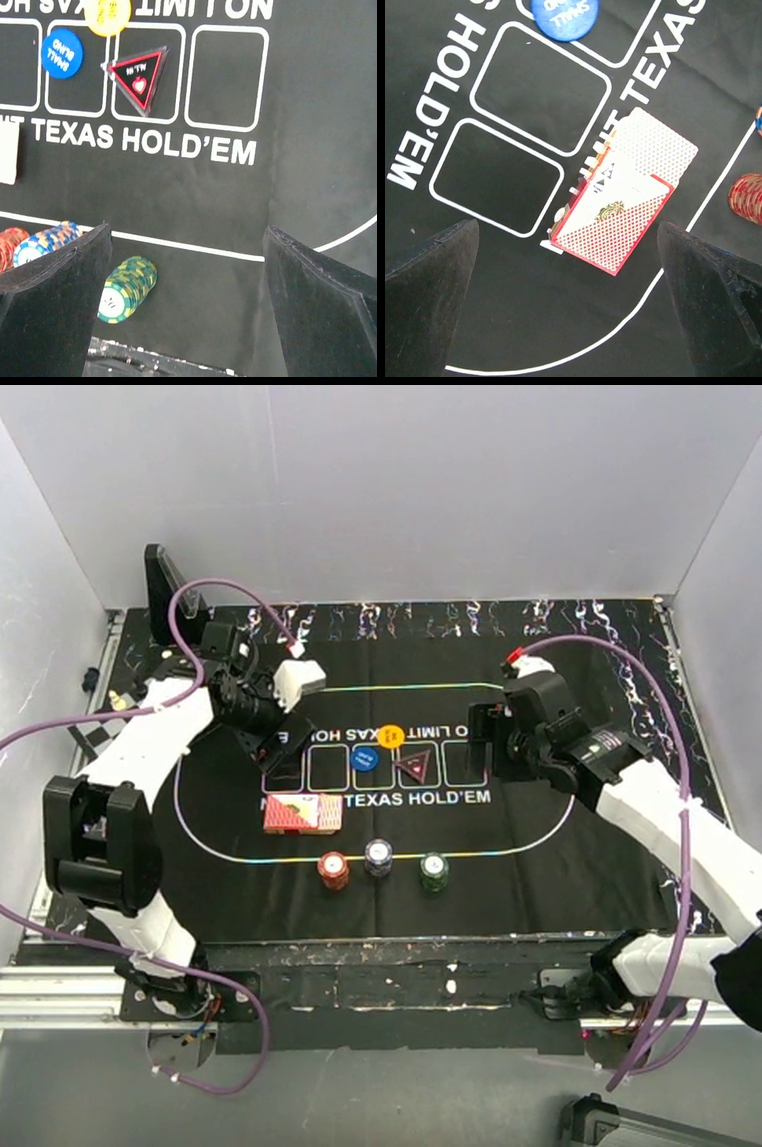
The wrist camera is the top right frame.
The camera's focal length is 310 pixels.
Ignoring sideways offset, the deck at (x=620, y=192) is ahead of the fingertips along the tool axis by 7.3cm.
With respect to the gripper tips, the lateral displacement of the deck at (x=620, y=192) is 4.1cm to the right.
